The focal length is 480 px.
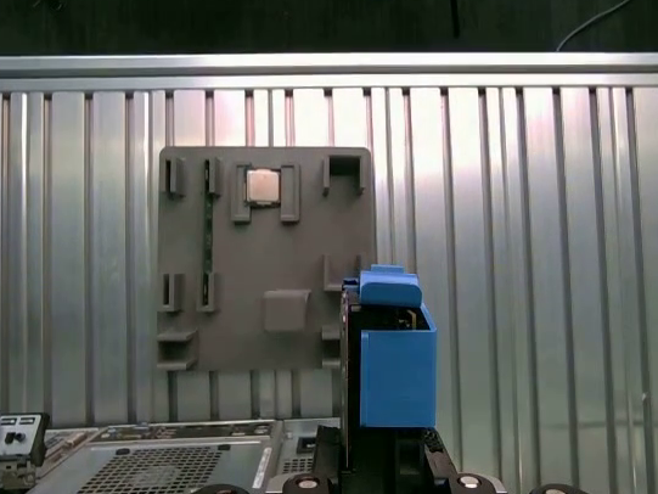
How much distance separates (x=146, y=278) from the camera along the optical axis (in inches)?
18.68

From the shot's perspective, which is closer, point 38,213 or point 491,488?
point 491,488

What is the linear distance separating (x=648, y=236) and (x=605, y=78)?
172 millimetres

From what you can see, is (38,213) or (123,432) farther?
(38,213)

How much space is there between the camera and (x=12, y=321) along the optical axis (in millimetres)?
472

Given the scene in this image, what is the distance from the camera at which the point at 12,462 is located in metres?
0.347

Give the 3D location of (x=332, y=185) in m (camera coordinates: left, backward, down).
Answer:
(-0.004, -0.473, -0.060)

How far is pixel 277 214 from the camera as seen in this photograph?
1.541 ft

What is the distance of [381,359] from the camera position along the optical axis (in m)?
0.124

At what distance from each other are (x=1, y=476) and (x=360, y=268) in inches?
12.44

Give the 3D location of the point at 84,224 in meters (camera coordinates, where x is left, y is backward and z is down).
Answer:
(0.237, -0.476, -0.022)

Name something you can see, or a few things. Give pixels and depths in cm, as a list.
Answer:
- grey fixture plate [268, 309]: 33.3 cm

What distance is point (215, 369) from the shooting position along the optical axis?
18.32 inches

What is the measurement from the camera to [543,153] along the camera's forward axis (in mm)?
485

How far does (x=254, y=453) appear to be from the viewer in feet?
1.258

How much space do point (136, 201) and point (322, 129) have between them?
196 mm

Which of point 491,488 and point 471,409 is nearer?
point 491,488

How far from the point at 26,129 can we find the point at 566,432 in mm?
615
